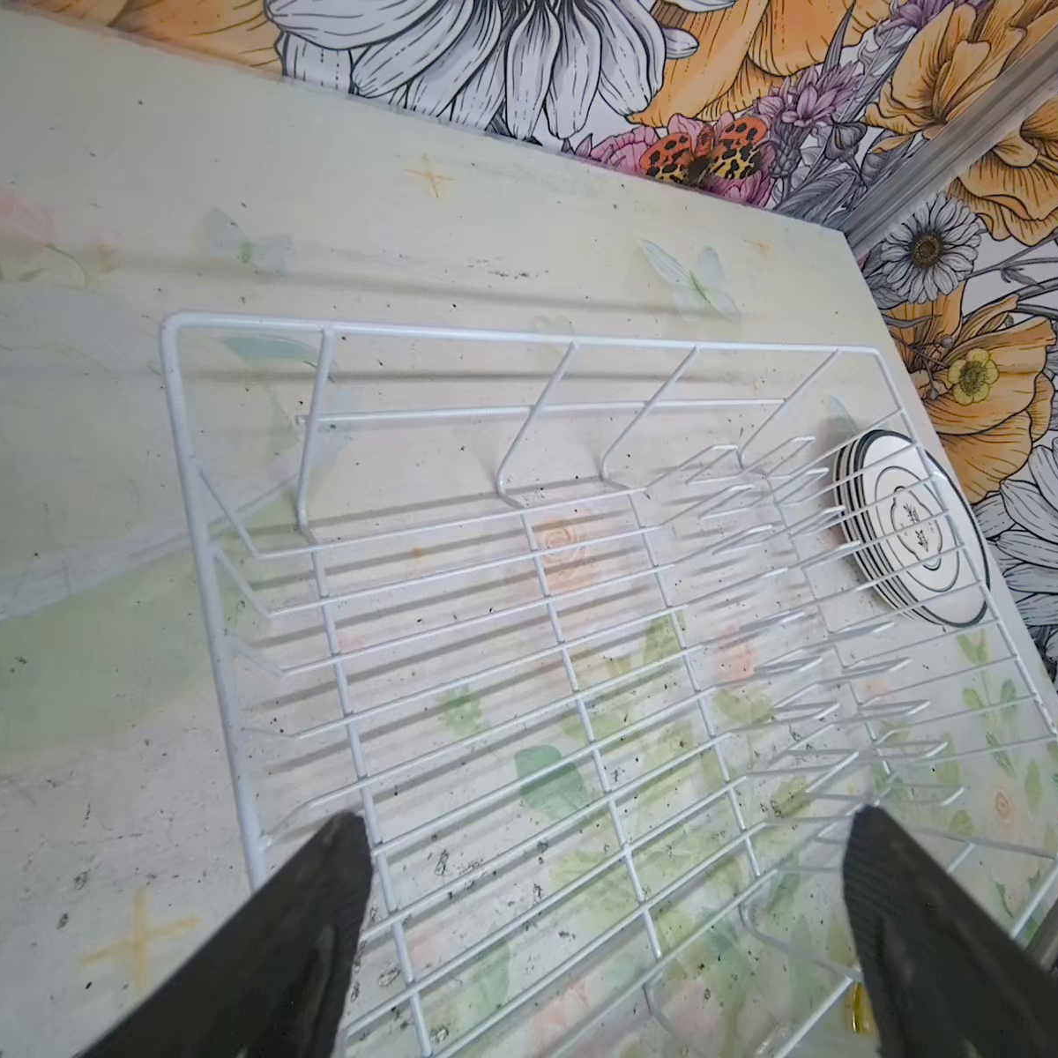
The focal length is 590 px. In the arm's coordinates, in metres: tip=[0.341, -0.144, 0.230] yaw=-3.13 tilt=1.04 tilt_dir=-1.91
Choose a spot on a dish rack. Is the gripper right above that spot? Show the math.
Dish rack: at (559, 644)
Going straight down, the gripper lands at: (351, 850)
Error right in the picture ≈ 0.097 m
Error up in the picture ≈ 0.098 m
Picture right, in the arm's axes = (cos(yaw), sin(yaw)) = (cos(-3.13), sin(-3.13)) = (-1.000, -0.012)
Picture up, in the arm's axes = (-sin(yaw), cos(yaw)) = (0.012, -1.000)
Move = error right × picture right + error up × picture up = 0.097 × (-1.000, -0.012) + 0.098 × (0.012, -1.000) = (-0.096, -0.099) m
Target = tip + move = (0.341, -0.144) + (-0.096, -0.099) = (0.245, -0.243) m
Length of the move = √((-0.096)² + (-0.099)²) = 0.138 m
Lined up (within 0.02 m)? 0.138 ≥ 0.02, so no
